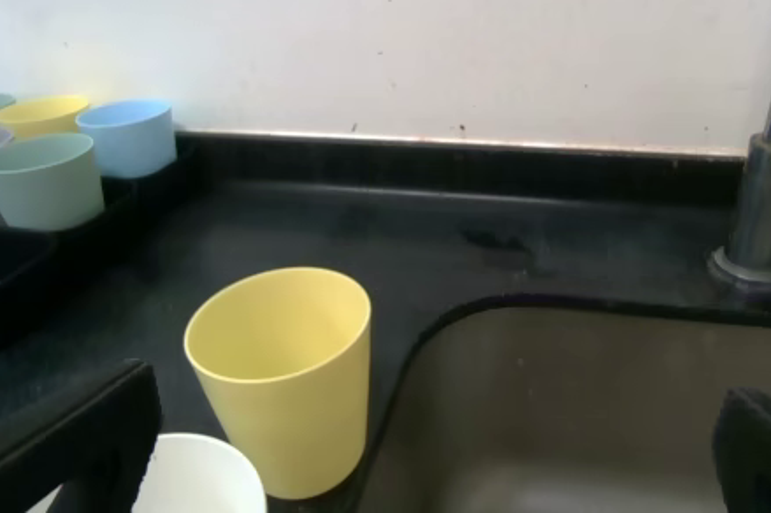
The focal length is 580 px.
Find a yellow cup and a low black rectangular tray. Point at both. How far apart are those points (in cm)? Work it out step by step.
Yellow cup: pixel (276, 334), depth ≈ 28.0 cm
Low black rectangular tray: pixel (4, 292), depth ≈ 35.1 cm
Difference across the image ≈ 18.8 cm
Depth difference = 35.1 - 28.0 = 7.1 cm
Straight-line distance = √(difference across the image² + depth difference²) = √(18.8² + 7.1²) = 20.1 cm
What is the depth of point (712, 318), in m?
0.368
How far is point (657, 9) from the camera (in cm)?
44.1
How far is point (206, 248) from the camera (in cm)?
46.5
